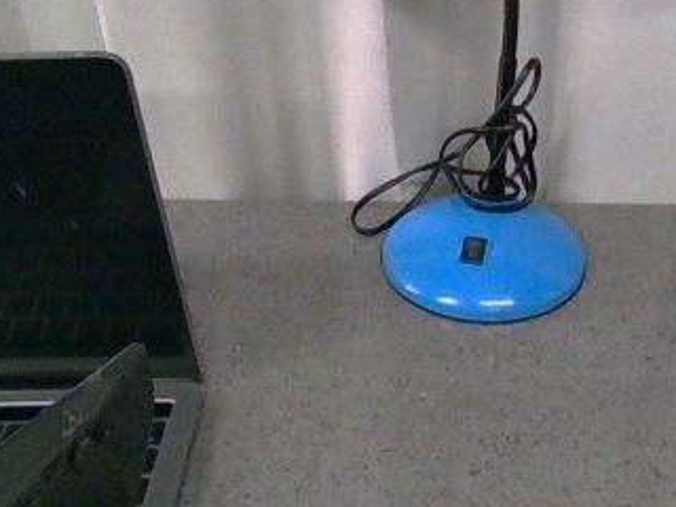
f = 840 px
(1) Figure out whether point x=647, y=220 or point x=647, y=408 is nearer the camera.
[1] point x=647, y=220 [2] point x=647, y=408
Solution: [2] point x=647, y=408
(2) Which is the more faraway one, point x=32, y=155 or point x=402, y=74?
[1] point x=32, y=155 [2] point x=402, y=74
Solution: [2] point x=402, y=74
(3) Which lies at a shorter distance from the camera: point x=605, y=263 or point x=541, y=461?
[1] point x=541, y=461 [2] point x=605, y=263
Solution: [1] point x=541, y=461
